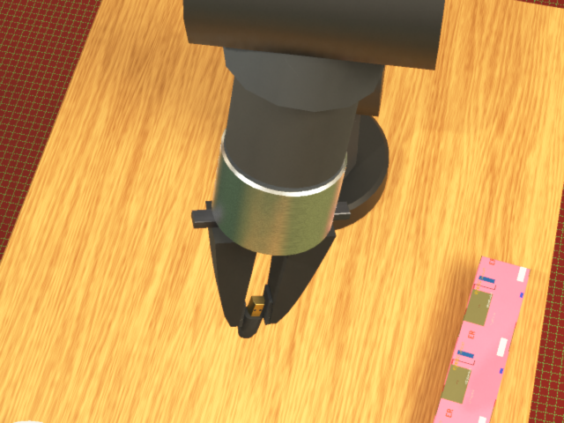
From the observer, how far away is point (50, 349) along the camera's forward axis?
49.05 inches

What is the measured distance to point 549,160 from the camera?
1.351 m

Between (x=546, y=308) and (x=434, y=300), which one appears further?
(x=546, y=308)

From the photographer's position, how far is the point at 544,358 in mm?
2264

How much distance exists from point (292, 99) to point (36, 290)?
0.646 metres

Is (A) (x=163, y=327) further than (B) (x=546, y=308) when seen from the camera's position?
No

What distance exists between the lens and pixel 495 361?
119.4 cm

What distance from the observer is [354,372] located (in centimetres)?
123.3

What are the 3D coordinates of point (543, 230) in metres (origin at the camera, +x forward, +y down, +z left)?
(1.310, 0.018, -0.246)

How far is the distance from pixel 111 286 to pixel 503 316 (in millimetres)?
357

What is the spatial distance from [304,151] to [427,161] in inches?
25.21

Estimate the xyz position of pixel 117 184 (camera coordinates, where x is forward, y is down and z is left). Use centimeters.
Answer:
(133.8, -2.6, 15.8)

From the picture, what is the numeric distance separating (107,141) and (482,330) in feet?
1.366

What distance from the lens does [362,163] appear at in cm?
130.8

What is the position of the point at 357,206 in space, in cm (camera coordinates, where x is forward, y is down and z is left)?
(128.8, -0.4, -7.0)

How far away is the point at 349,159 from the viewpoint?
1.281 metres

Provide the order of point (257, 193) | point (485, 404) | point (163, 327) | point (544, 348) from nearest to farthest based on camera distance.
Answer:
1. point (257, 193)
2. point (485, 404)
3. point (163, 327)
4. point (544, 348)

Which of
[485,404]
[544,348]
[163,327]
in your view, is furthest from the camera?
[544,348]

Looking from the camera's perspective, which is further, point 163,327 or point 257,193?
point 163,327

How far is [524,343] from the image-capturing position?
1247mm

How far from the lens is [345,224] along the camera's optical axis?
4.277ft

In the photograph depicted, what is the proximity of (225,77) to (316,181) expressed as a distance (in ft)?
2.217

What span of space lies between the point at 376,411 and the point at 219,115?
1.146 feet
